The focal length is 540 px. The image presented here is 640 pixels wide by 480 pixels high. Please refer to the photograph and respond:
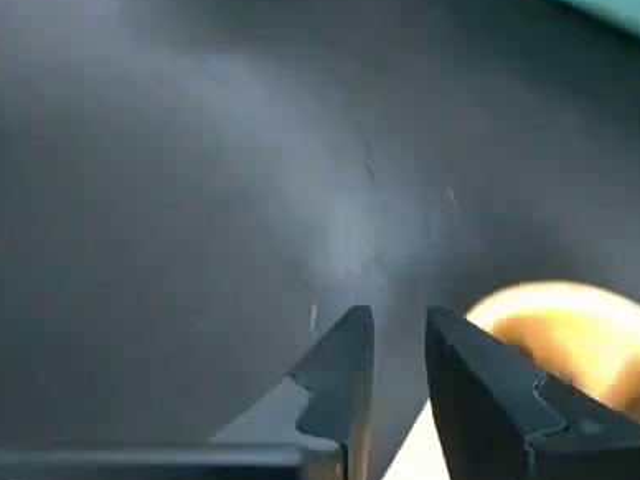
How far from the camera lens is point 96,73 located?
29.3 cm

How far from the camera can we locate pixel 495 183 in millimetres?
226

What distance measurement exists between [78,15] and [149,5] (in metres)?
0.045

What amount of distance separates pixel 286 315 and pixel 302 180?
0.065m

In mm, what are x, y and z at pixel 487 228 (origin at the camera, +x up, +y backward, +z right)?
(5, -227, 73)

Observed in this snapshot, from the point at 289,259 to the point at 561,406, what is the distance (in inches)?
7.88

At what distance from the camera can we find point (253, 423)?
62mm

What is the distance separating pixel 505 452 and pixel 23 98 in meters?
0.327

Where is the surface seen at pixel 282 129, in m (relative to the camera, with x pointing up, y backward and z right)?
(0.053, -0.259, -0.017)

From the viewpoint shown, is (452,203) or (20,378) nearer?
(452,203)

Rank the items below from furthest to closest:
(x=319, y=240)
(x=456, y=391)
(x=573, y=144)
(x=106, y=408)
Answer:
(x=106, y=408) → (x=319, y=240) → (x=573, y=144) → (x=456, y=391)

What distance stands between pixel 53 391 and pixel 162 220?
11.6 centimetres

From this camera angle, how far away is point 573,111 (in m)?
0.216

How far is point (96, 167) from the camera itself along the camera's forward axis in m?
0.293

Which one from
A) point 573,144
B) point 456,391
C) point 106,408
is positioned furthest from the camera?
point 106,408

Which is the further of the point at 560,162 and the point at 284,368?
the point at 284,368

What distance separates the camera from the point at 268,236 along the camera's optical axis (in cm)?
26.2

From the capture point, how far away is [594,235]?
213mm

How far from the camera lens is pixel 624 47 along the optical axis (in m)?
0.209

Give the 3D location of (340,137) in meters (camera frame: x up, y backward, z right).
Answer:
(0.048, -0.249, 0.010)

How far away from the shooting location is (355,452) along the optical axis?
0.069 metres

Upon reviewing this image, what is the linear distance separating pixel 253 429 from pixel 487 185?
190 millimetres

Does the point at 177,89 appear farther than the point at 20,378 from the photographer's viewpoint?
No
